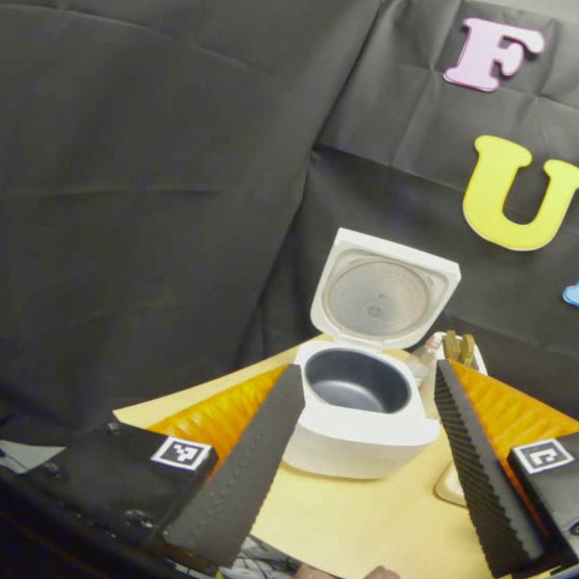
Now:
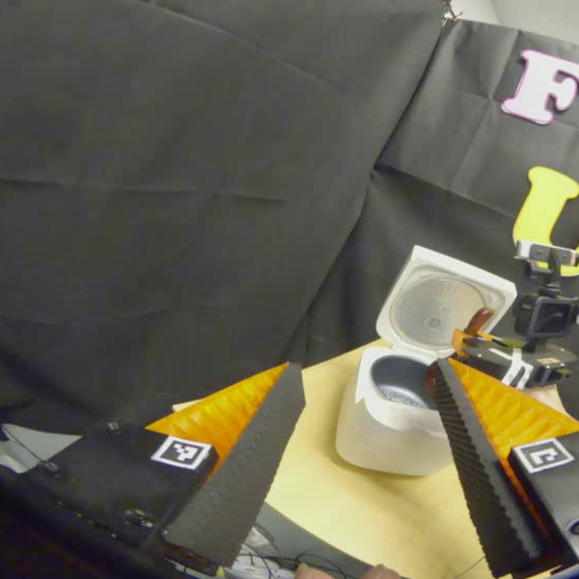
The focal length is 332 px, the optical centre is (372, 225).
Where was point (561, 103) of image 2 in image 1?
[508, 69]
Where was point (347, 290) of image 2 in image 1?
[297, 279]
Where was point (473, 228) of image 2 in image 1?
[420, 205]
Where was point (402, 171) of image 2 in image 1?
[341, 150]
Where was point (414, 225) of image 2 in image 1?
[358, 206]
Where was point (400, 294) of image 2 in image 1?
[330, 282]
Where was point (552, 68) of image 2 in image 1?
[497, 34]
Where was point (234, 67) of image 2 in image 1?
[149, 59]
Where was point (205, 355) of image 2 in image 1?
[160, 357]
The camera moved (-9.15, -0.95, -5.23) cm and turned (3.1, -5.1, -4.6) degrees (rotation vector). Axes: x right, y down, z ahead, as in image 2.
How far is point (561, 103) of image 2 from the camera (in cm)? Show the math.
Match in image 1: (508, 69)
Lens distortion: too large to triangulate
Estimated depth ≈ 97.0 cm
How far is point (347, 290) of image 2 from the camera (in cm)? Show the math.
Match in image 1: (297, 279)
Lens distortion: too large to triangulate
Estimated depth ≈ 128.4 cm
